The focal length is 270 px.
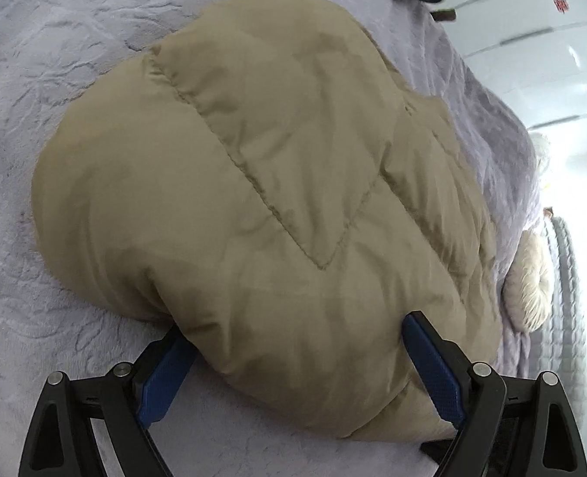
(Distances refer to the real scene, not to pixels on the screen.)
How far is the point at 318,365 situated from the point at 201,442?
7.2 centimetres

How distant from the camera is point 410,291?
11.5cm

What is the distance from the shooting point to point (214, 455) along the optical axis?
96 millimetres

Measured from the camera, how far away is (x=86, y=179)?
2.59 inches

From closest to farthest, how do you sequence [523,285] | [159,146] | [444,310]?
[159,146] < [444,310] < [523,285]

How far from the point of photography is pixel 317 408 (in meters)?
0.10

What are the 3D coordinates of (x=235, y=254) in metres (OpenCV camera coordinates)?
(-0.018, 0.005, 0.083)

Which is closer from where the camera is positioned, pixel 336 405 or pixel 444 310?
pixel 336 405

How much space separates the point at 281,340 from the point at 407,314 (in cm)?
5.9

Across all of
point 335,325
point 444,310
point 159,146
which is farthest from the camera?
point 444,310

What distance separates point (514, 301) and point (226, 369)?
3.085 ft

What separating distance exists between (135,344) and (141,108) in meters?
0.09

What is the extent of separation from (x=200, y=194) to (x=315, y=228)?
0.143ft

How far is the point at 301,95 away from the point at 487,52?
2.14 meters

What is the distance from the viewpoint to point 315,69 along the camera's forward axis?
10.5cm

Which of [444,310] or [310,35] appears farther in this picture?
[444,310]

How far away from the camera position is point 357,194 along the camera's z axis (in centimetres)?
11.2

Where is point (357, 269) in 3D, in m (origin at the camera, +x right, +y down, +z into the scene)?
(0.025, 0.012, 0.105)

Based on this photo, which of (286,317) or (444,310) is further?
(444,310)

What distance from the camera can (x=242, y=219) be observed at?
8.7 centimetres

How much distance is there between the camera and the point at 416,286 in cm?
11.7

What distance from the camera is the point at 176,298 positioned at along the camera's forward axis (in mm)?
75

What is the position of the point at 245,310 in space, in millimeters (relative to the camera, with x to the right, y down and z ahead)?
(-15, 23, 82)
